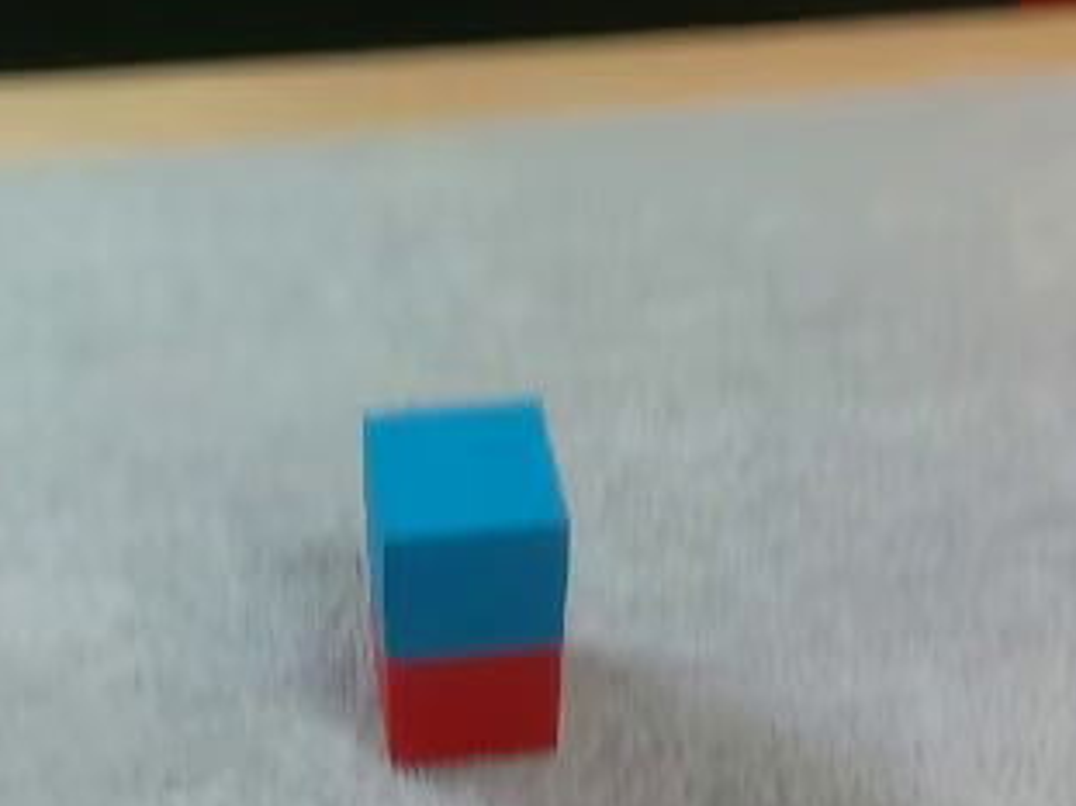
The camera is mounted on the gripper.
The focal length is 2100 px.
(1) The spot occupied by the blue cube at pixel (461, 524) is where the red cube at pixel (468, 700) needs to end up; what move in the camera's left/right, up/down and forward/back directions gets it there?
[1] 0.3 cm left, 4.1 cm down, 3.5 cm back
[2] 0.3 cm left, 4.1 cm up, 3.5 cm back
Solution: [2]
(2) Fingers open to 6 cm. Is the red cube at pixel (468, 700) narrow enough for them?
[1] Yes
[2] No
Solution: [1]
